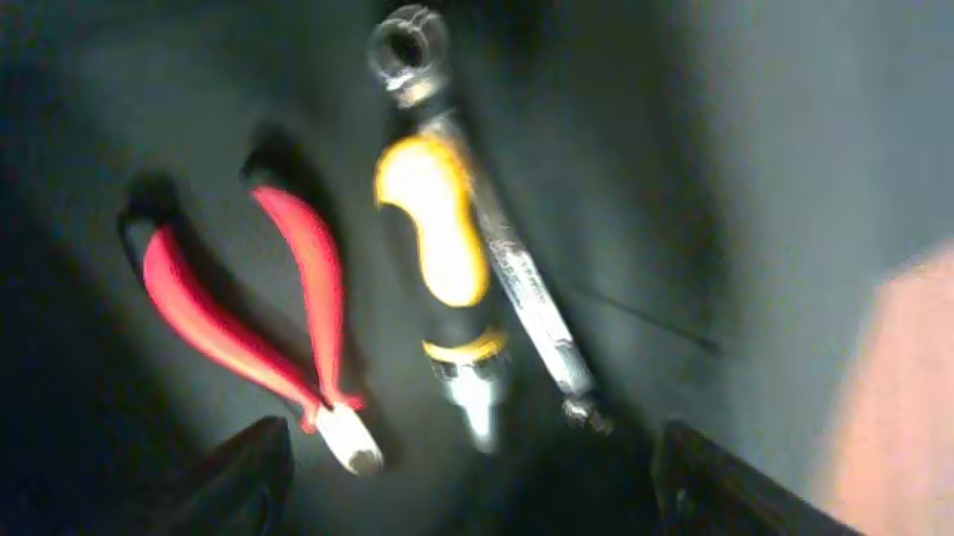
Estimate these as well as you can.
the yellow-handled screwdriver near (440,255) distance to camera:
5.5 inches.
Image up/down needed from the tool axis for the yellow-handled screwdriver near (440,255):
Up.
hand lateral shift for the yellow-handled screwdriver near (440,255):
0.4 inches left.
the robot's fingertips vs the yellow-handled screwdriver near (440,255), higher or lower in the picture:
Lower.
